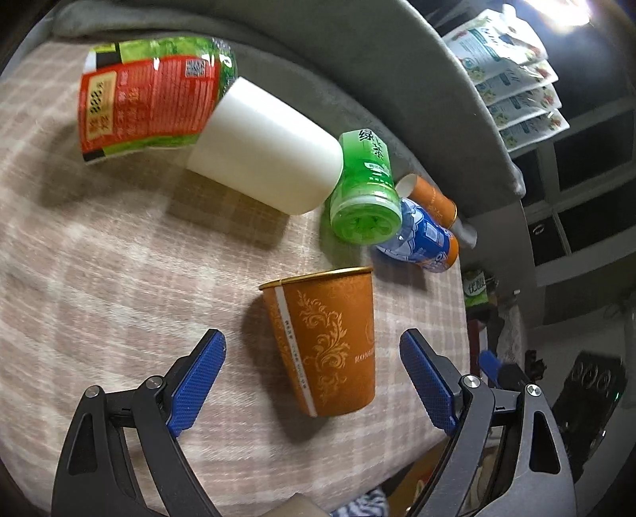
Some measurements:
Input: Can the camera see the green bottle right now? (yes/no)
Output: yes
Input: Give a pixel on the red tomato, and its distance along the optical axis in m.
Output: not found
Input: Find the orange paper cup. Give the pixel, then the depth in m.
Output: 325,341, 0.120 m
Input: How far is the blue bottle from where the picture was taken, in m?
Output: ~0.227 m
